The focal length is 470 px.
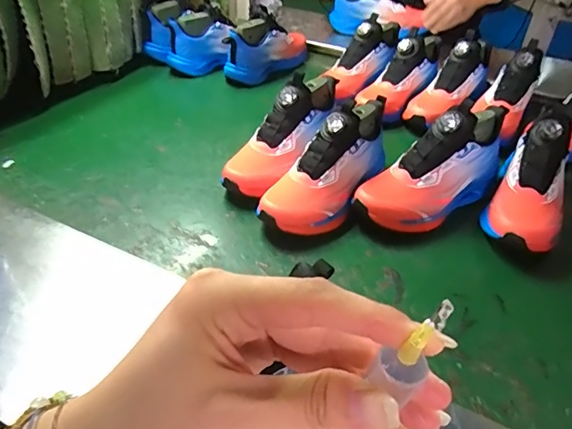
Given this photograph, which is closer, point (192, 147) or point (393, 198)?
point (393, 198)

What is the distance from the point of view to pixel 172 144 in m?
0.81

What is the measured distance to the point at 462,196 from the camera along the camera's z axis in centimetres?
67.8

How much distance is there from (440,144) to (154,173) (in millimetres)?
435

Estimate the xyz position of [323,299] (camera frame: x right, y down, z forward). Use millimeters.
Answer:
(12, 28, 157)

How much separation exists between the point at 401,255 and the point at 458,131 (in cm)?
18.6

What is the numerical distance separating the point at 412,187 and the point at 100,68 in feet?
2.20

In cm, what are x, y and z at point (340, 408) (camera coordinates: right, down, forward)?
(1.8, 6.4, 15.5)

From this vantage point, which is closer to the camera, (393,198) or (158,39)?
(393,198)

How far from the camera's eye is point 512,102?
2.760ft

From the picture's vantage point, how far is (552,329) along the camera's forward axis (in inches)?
20.95

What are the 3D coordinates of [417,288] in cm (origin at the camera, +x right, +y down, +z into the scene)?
(16.2, 9.1, 57.7)

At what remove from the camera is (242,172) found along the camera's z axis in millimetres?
680

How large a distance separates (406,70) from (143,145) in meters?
0.51

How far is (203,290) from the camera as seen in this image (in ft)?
0.56

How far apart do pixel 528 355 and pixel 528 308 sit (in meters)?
0.07

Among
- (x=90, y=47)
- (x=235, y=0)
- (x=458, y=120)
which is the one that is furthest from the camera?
(x=235, y=0)

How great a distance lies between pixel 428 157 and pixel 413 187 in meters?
0.05

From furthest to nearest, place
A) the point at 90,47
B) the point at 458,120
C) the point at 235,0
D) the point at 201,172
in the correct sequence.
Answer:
the point at 235,0 → the point at 90,47 → the point at 201,172 → the point at 458,120

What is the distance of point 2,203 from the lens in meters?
0.62

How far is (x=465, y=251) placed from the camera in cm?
62.6

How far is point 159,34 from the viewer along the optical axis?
1.01 meters

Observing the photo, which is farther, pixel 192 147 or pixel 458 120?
pixel 192 147
